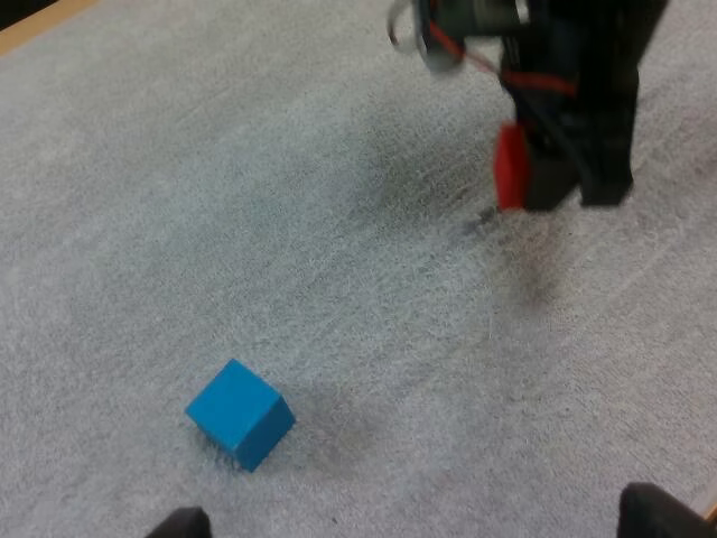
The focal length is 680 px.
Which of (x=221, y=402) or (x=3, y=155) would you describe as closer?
(x=221, y=402)

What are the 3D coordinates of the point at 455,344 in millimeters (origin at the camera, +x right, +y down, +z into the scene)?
(40, 31, 329)

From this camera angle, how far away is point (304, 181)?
0.383 m

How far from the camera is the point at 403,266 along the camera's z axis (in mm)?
357

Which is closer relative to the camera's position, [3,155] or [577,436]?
[577,436]

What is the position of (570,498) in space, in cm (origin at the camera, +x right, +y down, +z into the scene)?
(8.2, 9.0, 28.4)

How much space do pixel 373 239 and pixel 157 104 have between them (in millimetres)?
169

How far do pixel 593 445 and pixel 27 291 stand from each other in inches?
11.34

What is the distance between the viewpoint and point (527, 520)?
0.280 m

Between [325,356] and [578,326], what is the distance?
0.123 metres

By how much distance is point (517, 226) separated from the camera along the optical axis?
36.4cm

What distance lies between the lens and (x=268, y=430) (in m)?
0.293

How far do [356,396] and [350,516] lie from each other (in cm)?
5.4

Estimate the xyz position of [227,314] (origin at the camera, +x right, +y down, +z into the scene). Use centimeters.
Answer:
(-7.3, 1.7, 34.4)

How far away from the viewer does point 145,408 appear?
1.058ft

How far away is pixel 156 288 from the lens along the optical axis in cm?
35.4

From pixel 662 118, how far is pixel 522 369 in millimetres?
186

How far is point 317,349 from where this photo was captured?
13.10 inches

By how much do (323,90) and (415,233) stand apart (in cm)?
11.7

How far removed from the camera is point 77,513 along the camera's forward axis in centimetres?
29.8
